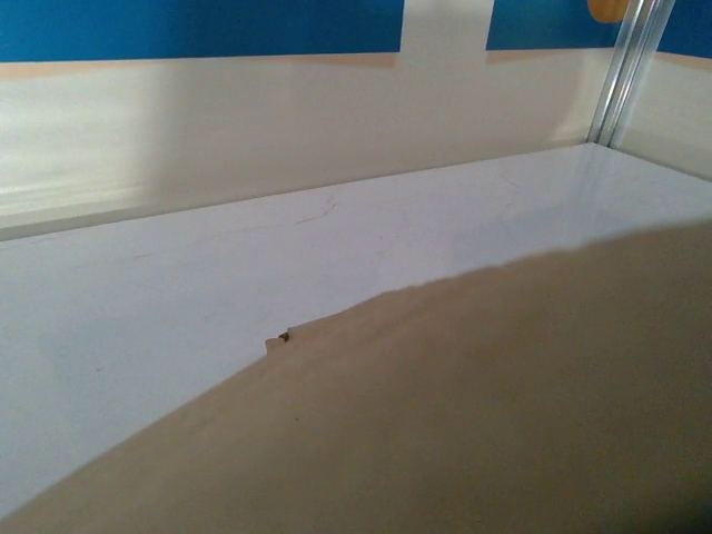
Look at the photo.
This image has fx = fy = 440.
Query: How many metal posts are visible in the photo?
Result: There is one metal post visible.
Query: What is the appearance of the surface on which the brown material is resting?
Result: A flat white surface with faint marks
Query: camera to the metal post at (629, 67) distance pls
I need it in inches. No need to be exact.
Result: The distance between the lens and the metal post at (629, 67) is 25 inches.
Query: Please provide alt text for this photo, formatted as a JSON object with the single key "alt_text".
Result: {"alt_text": "A brown, paper-like sheet with an uneven edge lies across a white surface, with blue and white panels and a metal post behind it."}
